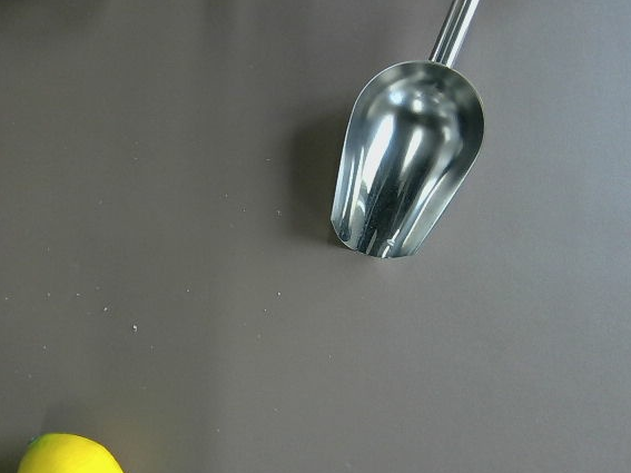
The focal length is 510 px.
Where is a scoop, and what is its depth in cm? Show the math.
Pixel: (416, 125)
Opposite edges: (372, 80), (484, 117)
Span in the image = √((484 - 372)² + (117 - 80)²) = 118 px
Physical span ≈ 8.6 cm
Depth = focal length × physical span / span in the image = 510 × 8.6 / 118 = 37.2 cm
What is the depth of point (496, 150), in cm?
41.8
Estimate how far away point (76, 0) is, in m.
0.42
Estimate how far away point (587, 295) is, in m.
0.41
